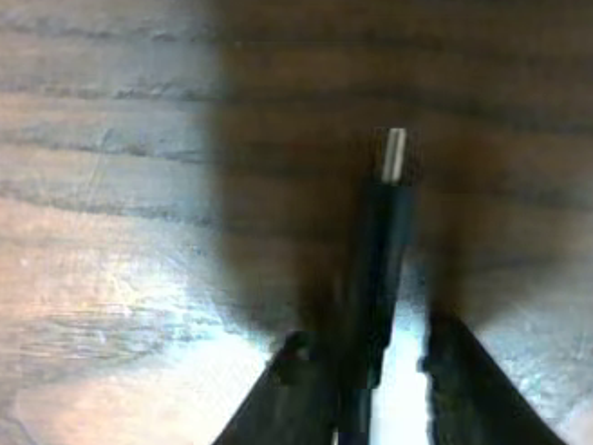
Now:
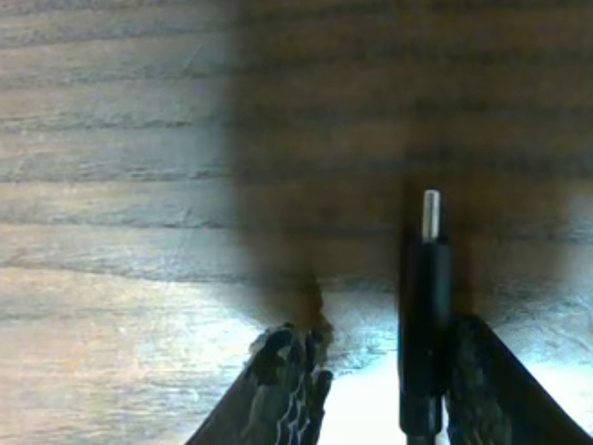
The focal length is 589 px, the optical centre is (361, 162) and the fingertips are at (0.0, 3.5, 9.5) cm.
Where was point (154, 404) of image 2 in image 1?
[56, 345]
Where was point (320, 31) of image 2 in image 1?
out of view
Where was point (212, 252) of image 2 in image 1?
[131, 182]
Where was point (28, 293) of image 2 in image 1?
out of view
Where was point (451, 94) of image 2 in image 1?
[403, 29]
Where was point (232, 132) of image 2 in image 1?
[162, 50]
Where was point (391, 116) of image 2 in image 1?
[338, 47]
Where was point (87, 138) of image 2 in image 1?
out of view
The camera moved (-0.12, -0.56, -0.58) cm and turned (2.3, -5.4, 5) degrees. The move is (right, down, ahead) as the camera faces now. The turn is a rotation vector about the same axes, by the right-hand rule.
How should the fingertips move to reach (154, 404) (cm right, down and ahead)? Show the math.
Match in image 1: (56, 345)
Lens distortion: small
Without the rotation = (56, 345) rotated by (-2.3, 5.4, -5) degrees = (137, 386)
Shift in y = 386 − 404 = -18 px
Pixels from centre = 386 − 162 = 224 px
Depth = (focal length × move down − pixels from centre × move ahead) / shift = (589 × (-0.56) − 224 × (-0.58)) / (-18) = (-329.84 − (-129.92)) / (-18) = -199.92 / (-18) = 11.1 cm
Right of the camera = (x − centre x) × depth / focal length = (154 − 361) × 11.1 / 589 = -3.9 cm
Down from the camera = (y − centre y) × depth / focal length = (404 − 162) × 11.1 / 589 = 4.6 cm
From the fingertips = (right, down, depth) − fingertips = (-3.9, 4.6, 11.1) − (0.0, 3.5, 9.5) = (-3.9, 1.1, 1.6) cm
Between the fingers? maybe
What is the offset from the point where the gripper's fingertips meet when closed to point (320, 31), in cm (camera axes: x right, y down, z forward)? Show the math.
Match in image 1: out of view, so can't triangulate
Depth by eye ≈ 8.3 cm
Right of the camera = (x − centre x) × depth / focal length = (320 − 361) × 8.3 / 589 = -0.6 cm
Down from the camera = (y − centre y) × depth / focal length = (31 − 162) × 8.3 / 589 = -1.8 cm
From the fingertips = (right, down, depth) − fingertips = (-0.6, -1.8, 8.3) − (0.0, 3.5, 9.5) = (-0.6, -5.3, -1.2) cm
Between the fingers? no
